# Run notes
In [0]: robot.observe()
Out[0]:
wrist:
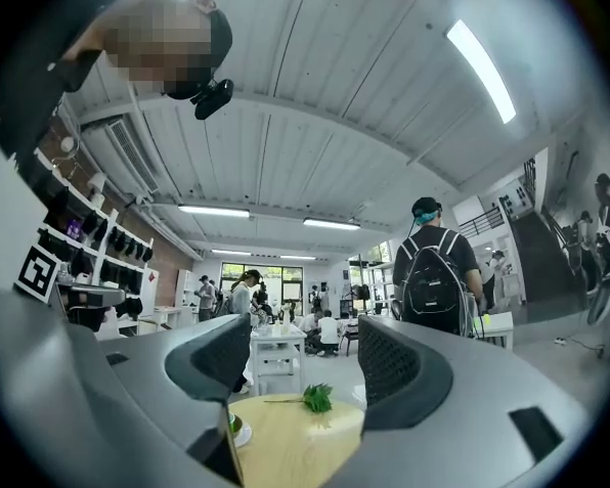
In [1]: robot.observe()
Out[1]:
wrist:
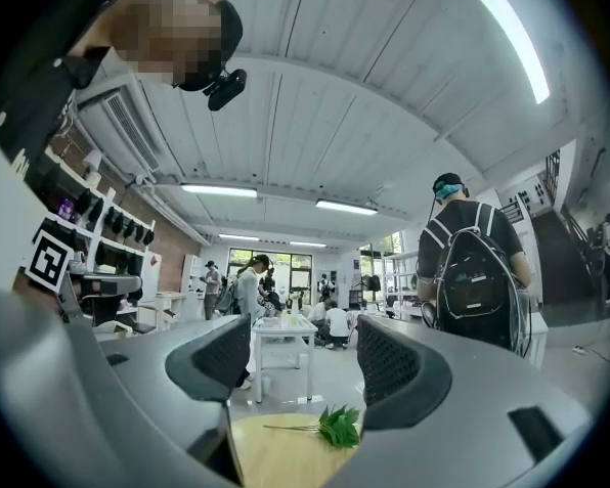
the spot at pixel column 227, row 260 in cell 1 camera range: 4.92 m
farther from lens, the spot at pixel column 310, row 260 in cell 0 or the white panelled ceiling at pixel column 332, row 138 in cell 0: the spot at pixel column 310, row 260 in cell 0
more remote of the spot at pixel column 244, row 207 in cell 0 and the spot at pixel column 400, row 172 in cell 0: the spot at pixel column 244, row 207 in cell 0
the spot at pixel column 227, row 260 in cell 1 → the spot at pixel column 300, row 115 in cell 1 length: 4.82 m
